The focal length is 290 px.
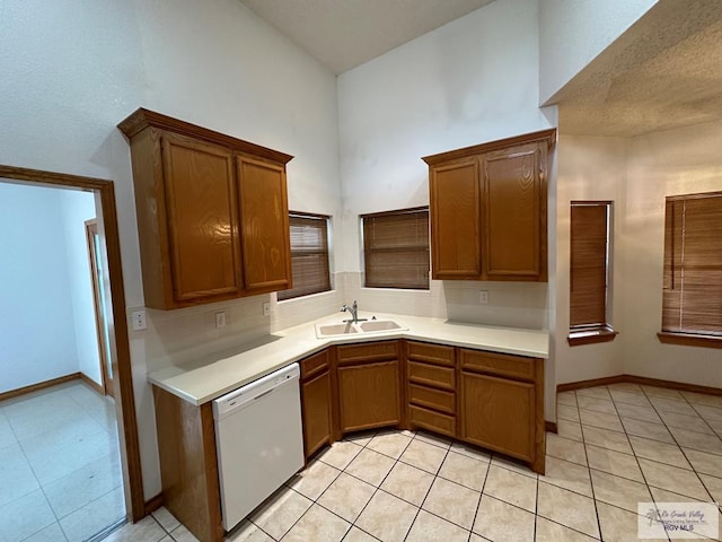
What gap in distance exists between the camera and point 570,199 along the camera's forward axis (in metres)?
3.00

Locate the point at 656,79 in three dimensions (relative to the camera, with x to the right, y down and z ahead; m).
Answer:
(2.07, -1.34, 2.03)

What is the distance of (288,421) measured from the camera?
1.93 m

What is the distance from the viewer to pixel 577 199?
3023mm

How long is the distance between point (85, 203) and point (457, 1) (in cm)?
422

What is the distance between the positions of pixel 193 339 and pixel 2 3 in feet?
6.34

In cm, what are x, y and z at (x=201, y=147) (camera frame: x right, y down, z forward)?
(-98, -76, 177)

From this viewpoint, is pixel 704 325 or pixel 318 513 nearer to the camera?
pixel 318 513

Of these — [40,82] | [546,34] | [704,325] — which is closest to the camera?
[40,82]

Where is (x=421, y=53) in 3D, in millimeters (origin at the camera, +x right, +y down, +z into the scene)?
(592, -2130, 2832)

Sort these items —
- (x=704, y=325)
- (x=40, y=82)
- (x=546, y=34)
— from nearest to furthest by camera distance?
(x=40, y=82) → (x=546, y=34) → (x=704, y=325)

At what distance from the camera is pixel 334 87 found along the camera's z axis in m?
3.36

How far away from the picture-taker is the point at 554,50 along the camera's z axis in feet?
6.84

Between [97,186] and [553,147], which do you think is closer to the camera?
[97,186]

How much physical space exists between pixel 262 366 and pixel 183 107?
1.85 metres

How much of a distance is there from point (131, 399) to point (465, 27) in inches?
151

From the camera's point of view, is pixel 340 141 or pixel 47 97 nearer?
pixel 47 97

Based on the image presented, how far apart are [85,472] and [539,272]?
3734 millimetres

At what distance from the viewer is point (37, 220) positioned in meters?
3.55

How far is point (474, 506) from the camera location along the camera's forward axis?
5.77ft

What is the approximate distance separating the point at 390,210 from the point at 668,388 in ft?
11.6

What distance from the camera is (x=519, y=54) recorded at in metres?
2.37

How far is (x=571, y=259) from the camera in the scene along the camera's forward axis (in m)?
3.15
